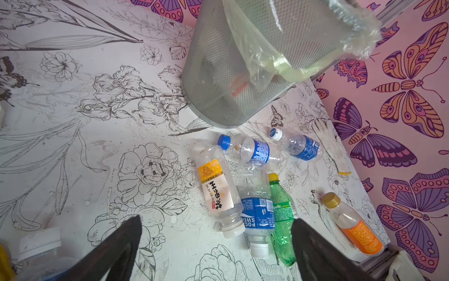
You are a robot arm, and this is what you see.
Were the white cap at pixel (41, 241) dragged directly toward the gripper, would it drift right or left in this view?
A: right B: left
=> A
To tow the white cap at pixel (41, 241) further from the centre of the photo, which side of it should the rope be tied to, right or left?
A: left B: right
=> A
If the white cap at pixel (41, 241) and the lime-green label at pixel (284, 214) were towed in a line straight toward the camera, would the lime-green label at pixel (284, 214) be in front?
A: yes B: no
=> B
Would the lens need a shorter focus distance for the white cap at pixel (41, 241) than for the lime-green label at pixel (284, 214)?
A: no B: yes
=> B
